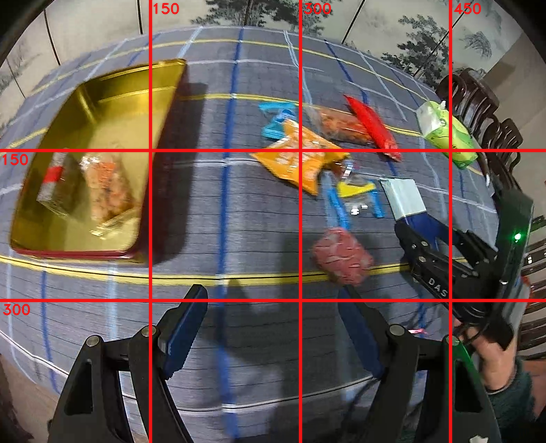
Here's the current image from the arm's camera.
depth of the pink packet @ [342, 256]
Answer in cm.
16.1 cm.
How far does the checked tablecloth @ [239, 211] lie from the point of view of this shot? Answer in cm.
18.1 cm.
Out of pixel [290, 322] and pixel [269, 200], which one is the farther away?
Pixel [269, 200].
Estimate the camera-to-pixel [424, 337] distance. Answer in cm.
17.2 cm.
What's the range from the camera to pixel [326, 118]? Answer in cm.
21.5 cm.
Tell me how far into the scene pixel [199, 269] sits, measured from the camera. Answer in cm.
15.8 cm.
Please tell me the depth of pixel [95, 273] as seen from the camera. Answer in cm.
13.7 cm.
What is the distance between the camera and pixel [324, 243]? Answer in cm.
16.7 cm.
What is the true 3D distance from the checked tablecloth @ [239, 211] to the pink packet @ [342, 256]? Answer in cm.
9.3 cm.
